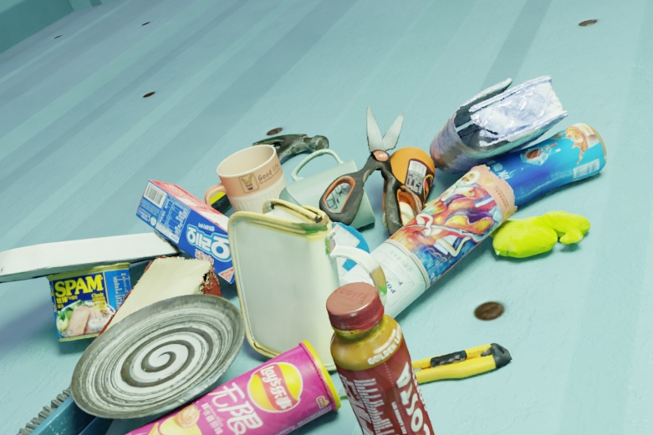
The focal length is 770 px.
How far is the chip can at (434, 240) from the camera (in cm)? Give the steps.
Edges: (384, 302), (513, 189)
Real span across the view ≈ 18.2 cm
Span in the image = √((513 − 384)² + (302 − 189)²) = 171 px
Distance from the camera = focal length × real span / span in the image = 770 × 18.2 / 171 = 82.0 cm
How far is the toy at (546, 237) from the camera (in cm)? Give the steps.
Edges: (492, 242), (590, 224)
Real span across the view ≈ 10.9 cm
Span in the image = √((590 − 492)² + (242 − 224)²) = 100 px
Distance from the camera = focal length × real span / span in the image = 770 × 10.9 / 100 = 83.9 cm
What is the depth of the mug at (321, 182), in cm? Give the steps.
Edges: (288, 183), (375, 221)
Real span across the view ≈ 12.1 cm
Span in the image = √((375 − 288)² + (221 − 183)²) = 95 px
Distance from the camera = focal length × real span / span in the image = 770 × 12.1 / 95 = 98.1 cm
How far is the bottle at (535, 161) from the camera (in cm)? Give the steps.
Edges: (498, 177), (600, 134)
Real span across the view ≈ 13.1 cm
Span in the image = √((600 − 498)² + (177 − 134)²) = 111 px
Distance from the camera = focal length × real span / span in the image = 770 × 13.1 / 111 = 90.9 cm
